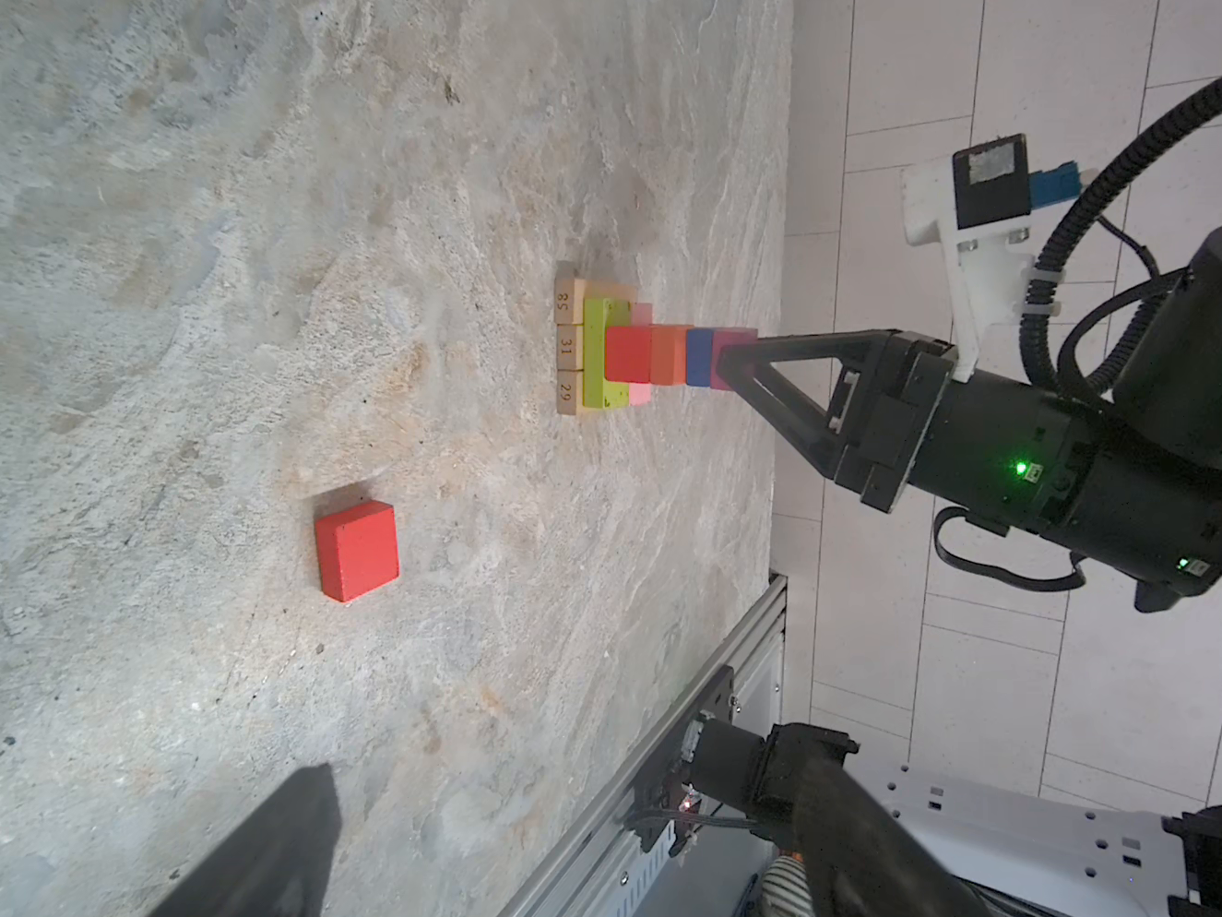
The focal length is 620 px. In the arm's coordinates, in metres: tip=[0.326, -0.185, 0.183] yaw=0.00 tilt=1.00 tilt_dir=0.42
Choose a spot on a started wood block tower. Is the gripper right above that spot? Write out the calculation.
Started wood block tower: at (621, 353)
Going straight down, the gripper lands at: (100, 582)
Error right in the image ≈ 0.243 m
Error up in the image ≈ 0.068 m
Image right, in the arm's axes = (cos(yaw), sin(yaw)) = (cos(0.00), sin(0.00)) = (1.000, 0.000)
Image up, in the arm's axes = (-sin(yaw), cos(yaw)) = (0.000, 1.000)
Move = error right × image right + error up × image up = 0.243 × (1.000, 0.000) + 0.068 × (0.000, 1.000) = (0.243, 0.068) m
Goal = tip + move = (0.326, -0.185) + (0.243, 0.068) = (0.569, -0.117) m
Length of the move = √(0.243² + 0.068²) = 0.252 m
Lined up (within 0.02 m)? 0.252 ≥ 0.02, so no
